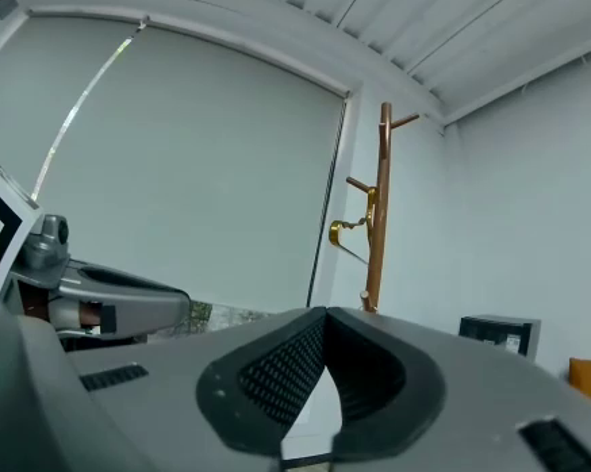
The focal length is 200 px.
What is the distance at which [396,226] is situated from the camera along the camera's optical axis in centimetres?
120.3

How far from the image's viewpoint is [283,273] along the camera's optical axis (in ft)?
3.920

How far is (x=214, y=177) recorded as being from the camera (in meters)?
1.122

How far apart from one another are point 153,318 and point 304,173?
126.4 cm

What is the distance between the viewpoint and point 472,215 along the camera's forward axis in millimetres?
1245

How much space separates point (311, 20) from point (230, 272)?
186.5cm

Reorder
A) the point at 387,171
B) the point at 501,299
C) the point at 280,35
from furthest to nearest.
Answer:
the point at 280,35, the point at 501,299, the point at 387,171

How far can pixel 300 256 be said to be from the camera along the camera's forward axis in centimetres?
123.5

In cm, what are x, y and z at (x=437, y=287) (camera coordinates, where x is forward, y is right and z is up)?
(128.7, 102.9, -40.8)

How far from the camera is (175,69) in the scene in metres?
1.057

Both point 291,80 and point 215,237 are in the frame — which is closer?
point 215,237

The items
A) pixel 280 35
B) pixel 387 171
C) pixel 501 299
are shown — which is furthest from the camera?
pixel 280 35

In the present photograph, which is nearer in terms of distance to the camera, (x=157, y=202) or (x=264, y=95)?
(x=157, y=202)

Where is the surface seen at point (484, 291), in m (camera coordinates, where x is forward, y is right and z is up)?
(1.068, 1.297, -0.435)

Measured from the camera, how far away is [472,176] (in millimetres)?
1269

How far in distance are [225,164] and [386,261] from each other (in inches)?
44.02

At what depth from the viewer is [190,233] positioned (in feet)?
3.508

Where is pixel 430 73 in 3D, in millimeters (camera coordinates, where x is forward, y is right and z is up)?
(1205, 1150, 1403)

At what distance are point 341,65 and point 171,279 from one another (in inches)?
71.30

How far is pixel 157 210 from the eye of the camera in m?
1.023

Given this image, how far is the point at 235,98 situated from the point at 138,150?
2.284ft

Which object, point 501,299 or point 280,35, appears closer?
point 501,299

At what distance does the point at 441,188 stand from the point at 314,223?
3.758ft
